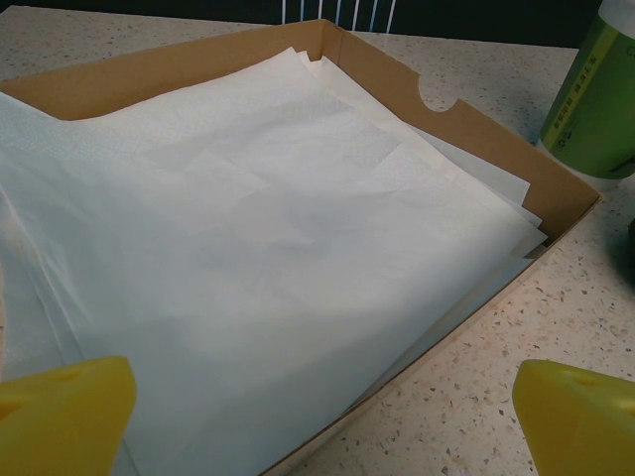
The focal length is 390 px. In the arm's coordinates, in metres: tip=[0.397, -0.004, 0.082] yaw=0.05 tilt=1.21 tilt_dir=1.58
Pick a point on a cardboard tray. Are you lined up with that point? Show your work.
Cardboard tray: at (496, 139)
Going straight down, the gripper lands at: (308, 433)
Gap right in the picture ≈ 0.093 m
Gap up in the picture ≈ 0.141 m
Picture right, in the arm's axes = (cos(yaw), sin(yaw)) = (cos(0.05), sin(0.05)) = (0.999, 0.050)
Picture up, in the arm's axes = (-sin(yaw), cos(yaw)) = (-0.050, 0.999)
Move = gap right × picture right + gap up × picture up = 0.093 × (0.999, 0.050) + 0.141 × (-0.050, 0.999) = (0.086, 0.146) m
Goal = tip + move = (0.397, -0.004) + (0.086, 0.146) = (0.483, 0.142) m
Length of the move = √(0.086² + 0.146²) = 0.169 m
Lined up (within 0.02 m)? 0.169 ≥ 0.02, so no
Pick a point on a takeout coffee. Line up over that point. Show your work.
Takeout coffee: at (631, 238)
Going straight down, the gripper lands at: (308, 433)
Gap right in the picture ≈ 0.175 m
Gap up in the picture ≈ 0.106 m
Picture right, in the arm's axes = (cos(yaw), sin(yaw)) = (cos(0.05), sin(0.05)) = (0.999, 0.050)
Picture up, in the arm's axes = (-sin(yaw), cos(yaw)) = (-0.050, 0.999)
Move = gap right × picture right + gap up × picture up = 0.175 × (0.999, 0.050) + 0.106 × (-0.050, 0.999) = (0.170, 0.115) m
Goal = tip + move = (0.397, -0.004) + (0.170, 0.115) = (0.567, 0.111) m
Length of the move = √(0.170² + 0.115²) = 0.205 m
Already lined up (within 0.02 m)? 0.205 ≥ 0.02, so no
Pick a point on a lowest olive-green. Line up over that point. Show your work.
Lowest olive-green: at (590, 99)
Going straight down, the gripper lands at: (308, 433)
Gap right in the picture ≈ 0.158 m
Gap up in the picture ≈ 0.177 m
Picture right, in the arm's axes = (cos(yaw), sin(yaw)) = (cos(0.05), sin(0.05)) = (0.999, 0.050)
Picture up, in the arm's axes = (-sin(yaw), cos(yaw)) = (-0.050, 0.999)
Move = gap right × picture right + gap up × picture up = 0.158 × (0.999, 0.050) + 0.177 × (-0.050, 0.999) = (0.149, 0.185) m
Goal = tip + move = (0.397, -0.004) + (0.149, 0.185) = (0.546, 0.181) m
Length of the move = √(0.149² + 0.185²) = 0.238 m
Already lined up (within 0.02 m)? 0.238 ≥ 0.02, so no
